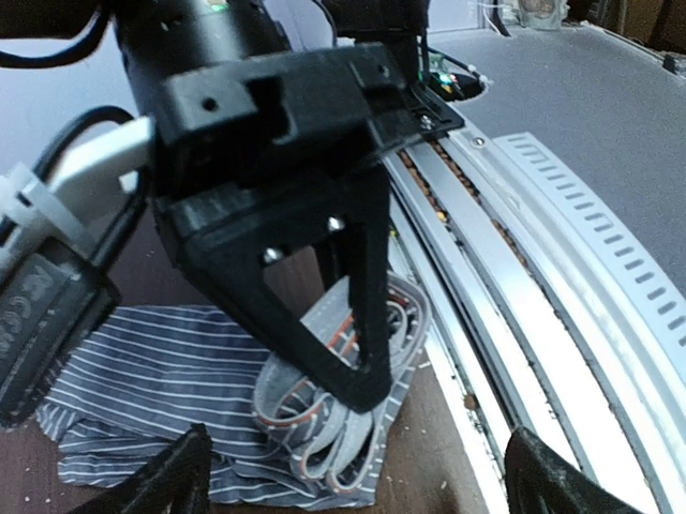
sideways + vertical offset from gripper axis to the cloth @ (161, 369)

left: 106 mm; down: 36 mm

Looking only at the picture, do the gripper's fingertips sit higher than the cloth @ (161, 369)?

no

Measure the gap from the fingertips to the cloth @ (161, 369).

132 mm

